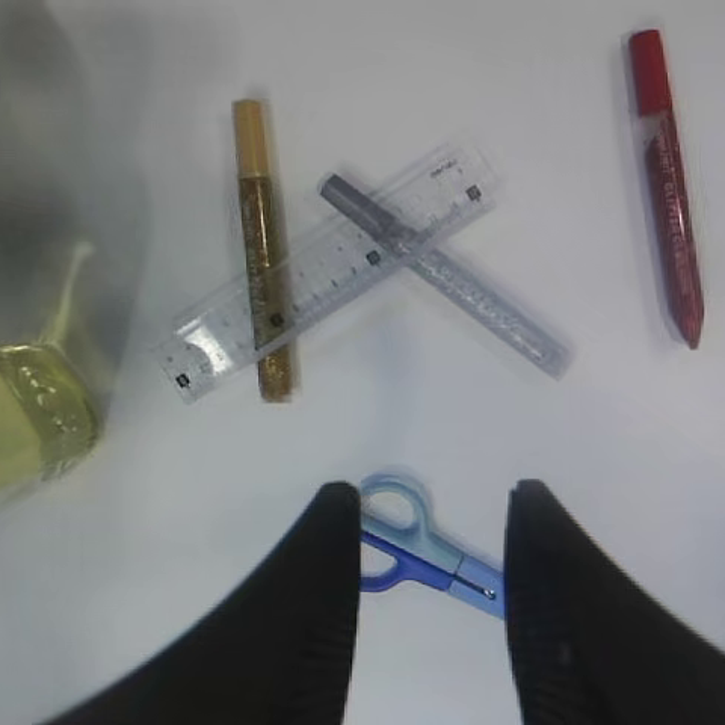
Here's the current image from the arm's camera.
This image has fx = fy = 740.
Shift needed to aim at the scissors located at x=434, y=562, excluding any forward motion? Roughly is fine. Move 0 centimetres right and 14 centimetres down to align with the scissors located at x=434, y=562.
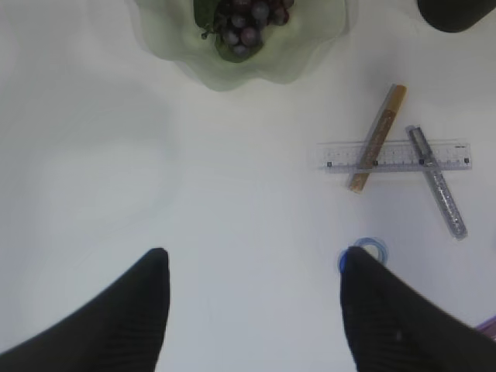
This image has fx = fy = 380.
Shift needed to aim at the bottle, excluding any forward motion? Roughly is fine. Move 22 centimetres right and 8 centimetres up to align with the bottle.
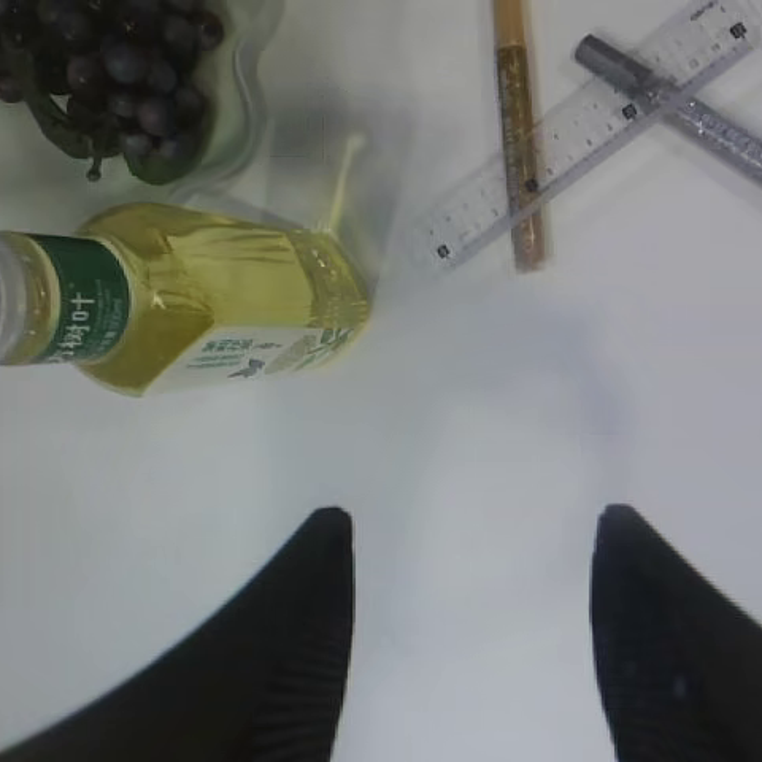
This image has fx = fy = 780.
Shift needed to aim at the ruler located at x=715, y=32, excluding any forward motion? Roughly is fine. Move 10 centimetres right and 8 centimetres up to align with the ruler located at x=715, y=32.
